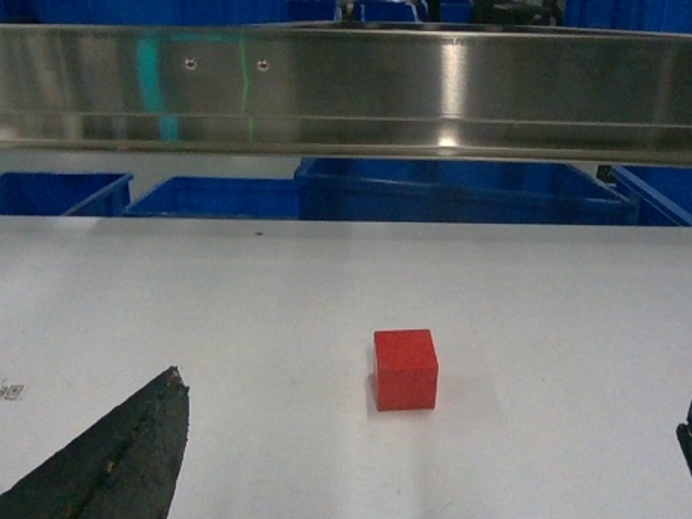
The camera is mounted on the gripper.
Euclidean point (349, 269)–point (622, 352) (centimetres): 22.2
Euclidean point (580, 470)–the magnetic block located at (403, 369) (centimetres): 11.3
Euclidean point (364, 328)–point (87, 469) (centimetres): 36.0
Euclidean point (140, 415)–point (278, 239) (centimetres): 46.5
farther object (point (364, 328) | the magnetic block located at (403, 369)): point (364, 328)
